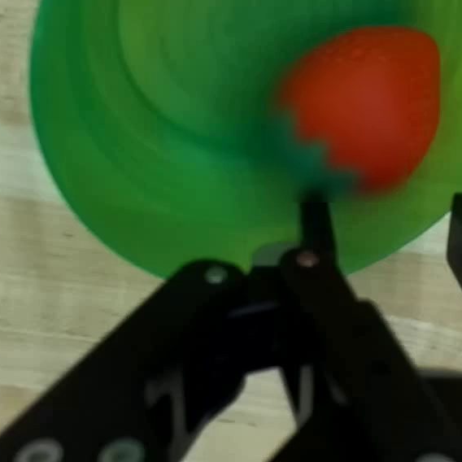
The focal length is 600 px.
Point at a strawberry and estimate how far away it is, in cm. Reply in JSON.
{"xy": [372, 104], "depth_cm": 15.7}
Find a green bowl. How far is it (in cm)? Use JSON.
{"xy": [223, 22], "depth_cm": 18.1}
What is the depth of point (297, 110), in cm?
16.3
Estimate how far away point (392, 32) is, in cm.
16.5
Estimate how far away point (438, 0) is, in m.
0.179
